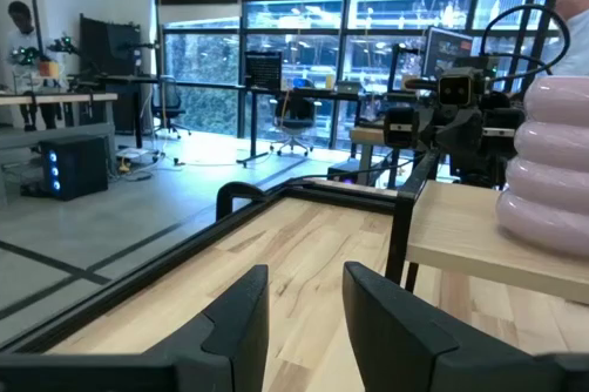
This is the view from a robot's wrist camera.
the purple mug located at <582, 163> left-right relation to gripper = Right
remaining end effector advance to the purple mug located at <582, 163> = 0.12 m
